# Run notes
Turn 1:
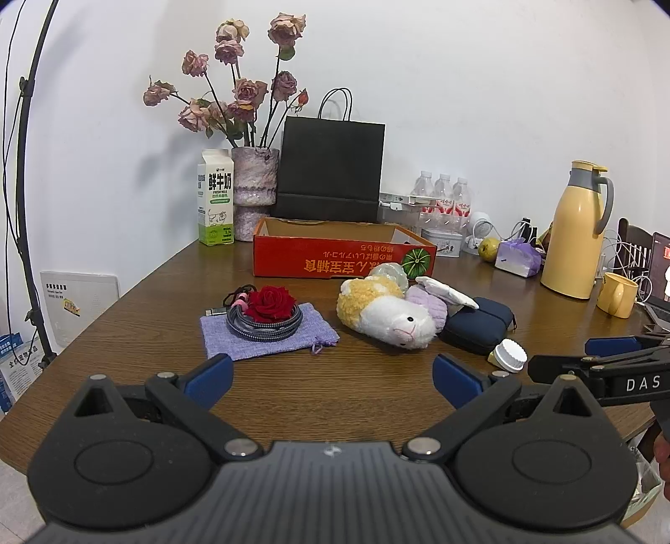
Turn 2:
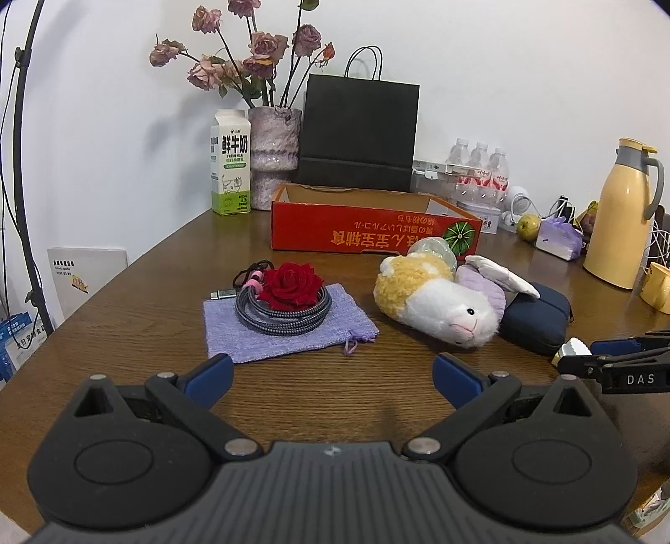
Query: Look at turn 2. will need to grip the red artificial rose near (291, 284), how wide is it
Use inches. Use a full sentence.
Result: To fit around the red artificial rose near (291, 284), the fingers should spread 2.1 inches.
